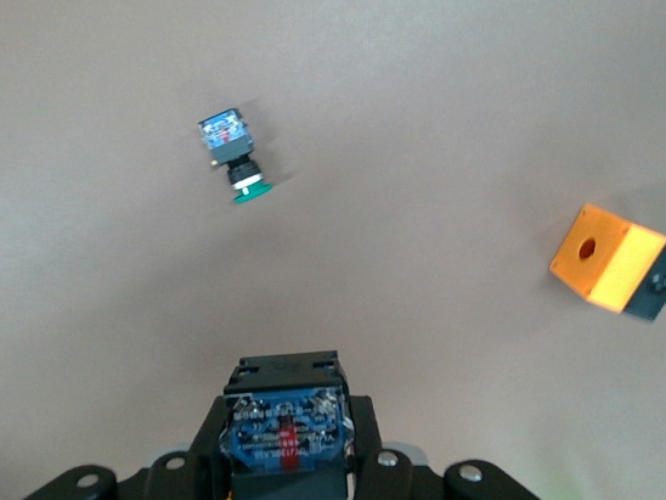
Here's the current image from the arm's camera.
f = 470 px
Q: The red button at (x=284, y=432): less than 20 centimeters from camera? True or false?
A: True.
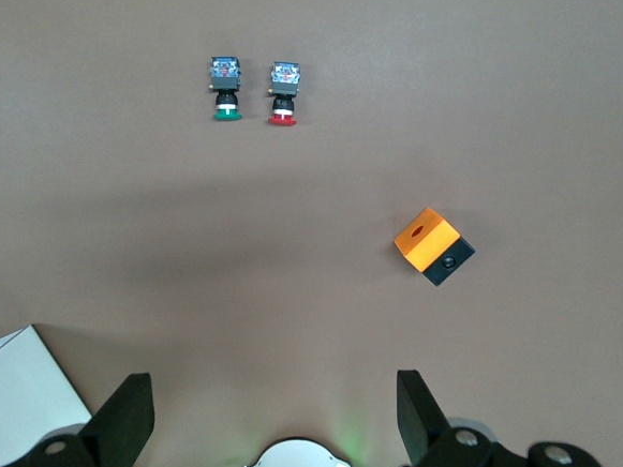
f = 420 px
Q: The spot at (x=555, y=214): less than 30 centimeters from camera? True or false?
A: False.
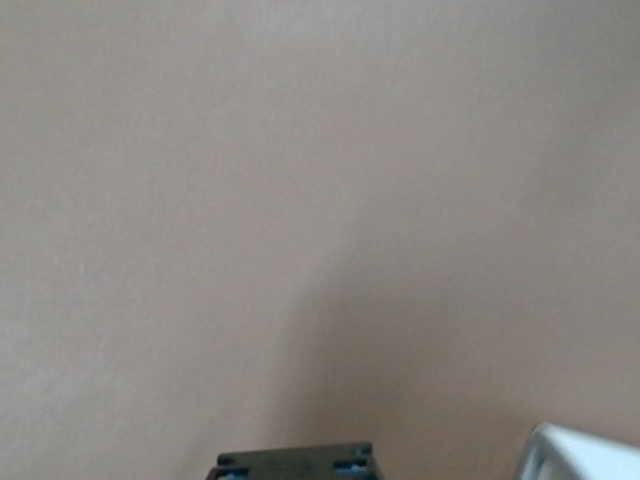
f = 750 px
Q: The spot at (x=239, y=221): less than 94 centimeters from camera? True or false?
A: True.
